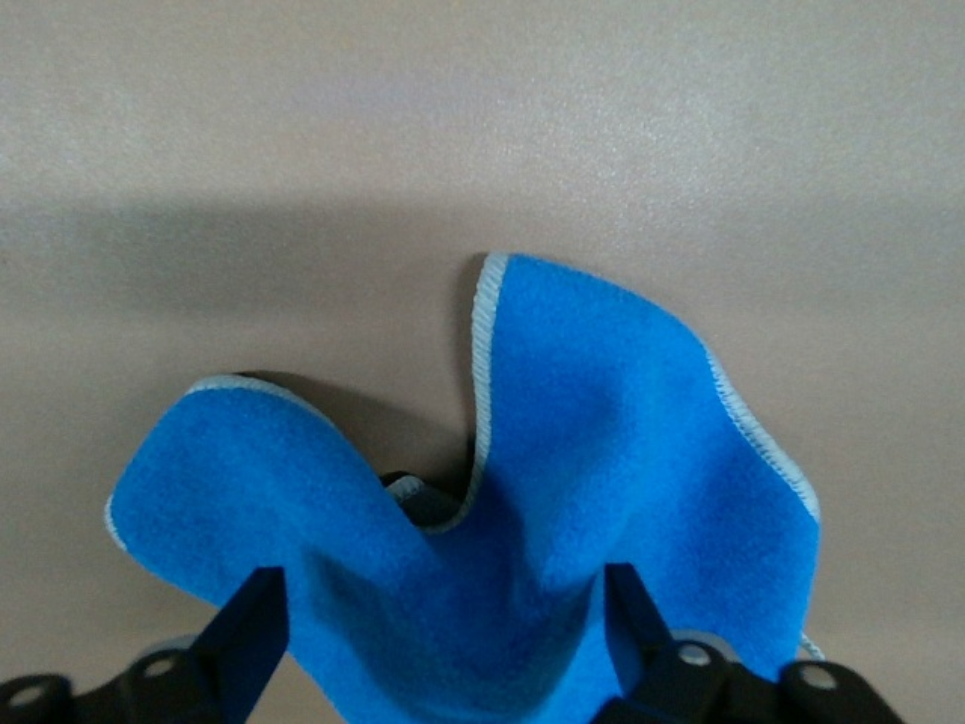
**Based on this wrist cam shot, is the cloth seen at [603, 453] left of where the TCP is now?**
nope

